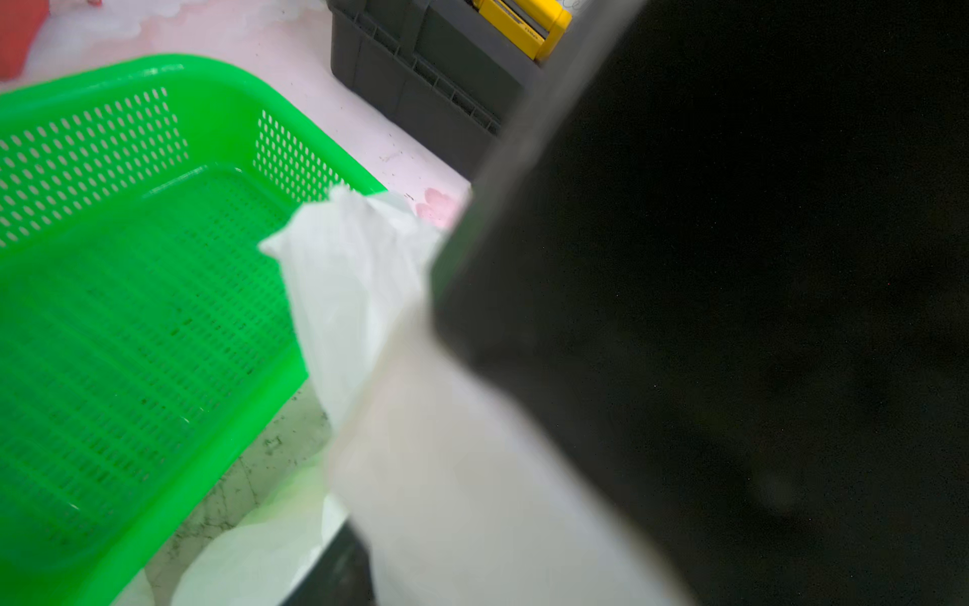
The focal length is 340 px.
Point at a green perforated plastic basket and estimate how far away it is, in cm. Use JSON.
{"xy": [163, 160], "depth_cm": 32.4}
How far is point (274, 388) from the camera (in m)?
0.234
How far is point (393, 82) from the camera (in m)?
0.462
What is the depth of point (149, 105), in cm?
29.2
